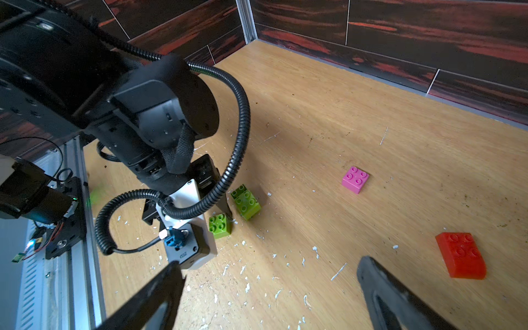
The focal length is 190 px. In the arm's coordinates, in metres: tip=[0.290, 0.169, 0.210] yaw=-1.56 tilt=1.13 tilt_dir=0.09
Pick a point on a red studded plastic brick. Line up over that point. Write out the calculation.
Red studded plastic brick: at (462, 258)
Where the gripper would land: (293, 299)
Offset right in the picture ≈ 0.209 m
Offset up in the picture ≈ 0.036 m
Picture right, in the arm's axes = (cos(yaw), sin(yaw)) = (cos(-1.56), sin(-1.56)) = (0.011, -1.000)
Picture up, in the arm's axes = (-sin(yaw), cos(yaw)) = (1.000, 0.011)
Move = offset right · picture right + offset up · picture up = 0.209 · (0.011, -1.000) + 0.036 · (1.000, 0.011) = (0.038, -0.209) m
Goal = tip + move = (0.290, 0.169) + (0.038, -0.209) = (0.328, -0.040) m
Distance to move = √(0.038² + (-0.209)²) = 0.212 m
Lined up before moving (within 0.02 m)? 0.212 ≥ 0.02, so no
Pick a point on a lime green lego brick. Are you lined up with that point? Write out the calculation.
Lime green lego brick: at (219, 222)
Where the gripper would land: (293, 299)
Offset right in the picture ≈ -0.119 m
Offset up in the picture ≈ 0.102 m
Picture right, in the arm's axes = (cos(yaw), sin(yaw)) = (cos(-1.56), sin(-1.56)) = (0.011, -1.000)
Picture up, in the arm's axes = (-sin(yaw), cos(yaw)) = (1.000, 0.011)
Move = offset right · picture right + offset up · picture up = -0.119 · (0.011, -1.000) + 0.102 · (1.000, 0.011) = (0.101, 0.120) m
Goal = tip + move = (0.290, 0.169) + (0.101, 0.120) = (0.391, 0.289) m
Distance to move = √(0.101² + 0.120²) = 0.157 m
Lined up (within 0.02 m)? 0.157 ≥ 0.02, so no
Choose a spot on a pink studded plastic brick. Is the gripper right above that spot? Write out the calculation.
Pink studded plastic brick: at (354, 179)
Where the gripper would land: (293, 299)
Offset right in the picture ≈ 0.117 m
Offset up in the picture ≈ 0.154 m
Picture right, in the arm's axes = (cos(yaw), sin(yaw)) = (cos(-1.56), sin(-1.56)) = (0.011, -1.000)
Picture up, in the arm's axes = (-sin(yaw), cos(yaw)) = (1.000, 0.011)
Move = offset right · picture right + offset up · picture up = 0.117 · (0.011, -1.000) + 0.154 · (1.000, 0.011) = (0.155, -0.115) m
Goal = tip + move = (0.290, 0.169) + (0.155, -0.115) = (0.445, 0.054) m
Distance to move = √(0.155² + (-0.115)²) = 0.193 m
Lined up (within 0.02 m)? 0.193 ≥ 0.02, so no
